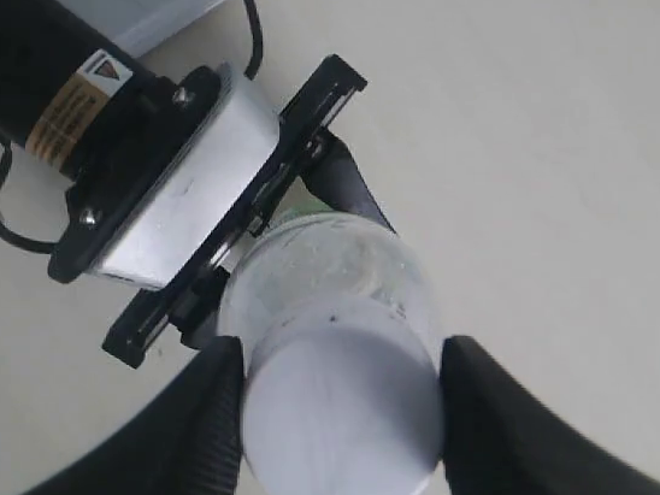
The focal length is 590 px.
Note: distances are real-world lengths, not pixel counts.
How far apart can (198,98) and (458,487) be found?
0.137 metres

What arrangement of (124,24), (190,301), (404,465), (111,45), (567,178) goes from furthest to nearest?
1. (567,178)
2. (124,24)
3. (190,301)
4. (111,45)
5. (404,465)

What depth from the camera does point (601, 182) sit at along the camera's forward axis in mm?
357

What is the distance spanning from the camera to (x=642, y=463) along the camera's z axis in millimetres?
375

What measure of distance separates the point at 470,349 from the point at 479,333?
0.260 m

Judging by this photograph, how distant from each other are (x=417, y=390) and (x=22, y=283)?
0.944ft

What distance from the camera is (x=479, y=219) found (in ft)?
1.150

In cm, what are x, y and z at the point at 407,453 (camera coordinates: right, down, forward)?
(1.0, 2.6, 7.8)

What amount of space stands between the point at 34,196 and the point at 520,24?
0.954ft

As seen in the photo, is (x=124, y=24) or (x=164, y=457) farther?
(x=124, y=24)

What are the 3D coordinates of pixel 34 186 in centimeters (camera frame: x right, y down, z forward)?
(-15.9, -3.3, 32.3)

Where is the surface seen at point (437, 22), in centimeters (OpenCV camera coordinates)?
(6.2, -13.0, 33.8)

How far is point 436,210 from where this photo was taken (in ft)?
1.140

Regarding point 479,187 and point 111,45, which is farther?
point 479,187

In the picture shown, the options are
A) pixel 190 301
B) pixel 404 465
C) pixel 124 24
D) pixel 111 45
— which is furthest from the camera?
pixel 124 24

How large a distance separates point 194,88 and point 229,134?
0.058 ft

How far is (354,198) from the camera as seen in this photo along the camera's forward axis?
25.2cm

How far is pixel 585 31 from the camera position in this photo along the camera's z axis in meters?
0.348

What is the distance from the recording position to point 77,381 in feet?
1.092

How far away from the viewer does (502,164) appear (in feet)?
1.146

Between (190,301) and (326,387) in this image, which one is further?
(190,301)

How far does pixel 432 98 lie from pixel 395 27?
46 mm

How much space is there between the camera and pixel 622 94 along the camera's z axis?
35.3cm
